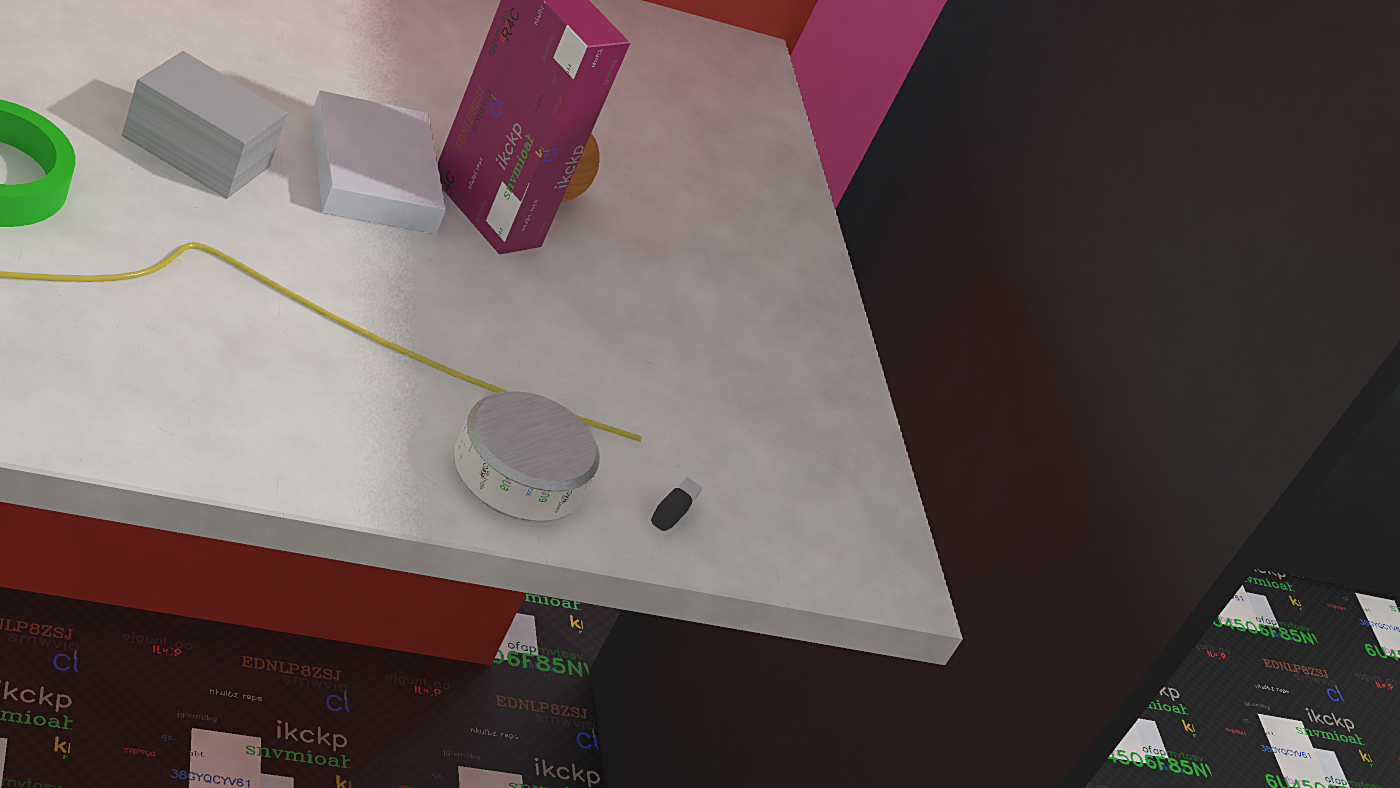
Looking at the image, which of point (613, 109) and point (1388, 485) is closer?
point (613, 109)

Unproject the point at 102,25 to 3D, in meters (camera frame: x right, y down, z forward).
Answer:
(-0.418, -0.258, 1.528)

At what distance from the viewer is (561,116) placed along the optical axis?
143.8 cm

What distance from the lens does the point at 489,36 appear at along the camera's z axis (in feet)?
4.824

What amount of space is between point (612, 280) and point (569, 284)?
0.122ft

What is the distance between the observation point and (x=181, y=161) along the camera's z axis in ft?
4.708

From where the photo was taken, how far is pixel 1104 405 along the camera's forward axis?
5.059 feet

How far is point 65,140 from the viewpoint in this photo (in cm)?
137.8

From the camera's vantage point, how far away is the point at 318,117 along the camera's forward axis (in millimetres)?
1520

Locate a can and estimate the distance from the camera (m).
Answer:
(526, 456), 1.306 m

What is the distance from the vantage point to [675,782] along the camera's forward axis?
2153 mm

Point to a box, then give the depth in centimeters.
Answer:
[529, 116], 145.6 centimeters

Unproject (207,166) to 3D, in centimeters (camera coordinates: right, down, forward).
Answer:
(-32.3, -14.9, 142.9)

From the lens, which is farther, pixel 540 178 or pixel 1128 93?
pixel 1128 93

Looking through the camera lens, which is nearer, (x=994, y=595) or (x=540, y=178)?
(x=540, y=178)

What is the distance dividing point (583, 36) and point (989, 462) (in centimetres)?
49.4

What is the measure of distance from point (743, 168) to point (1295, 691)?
154.9cm

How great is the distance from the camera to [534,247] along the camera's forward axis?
60.13 inches

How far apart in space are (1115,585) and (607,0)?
682 mm
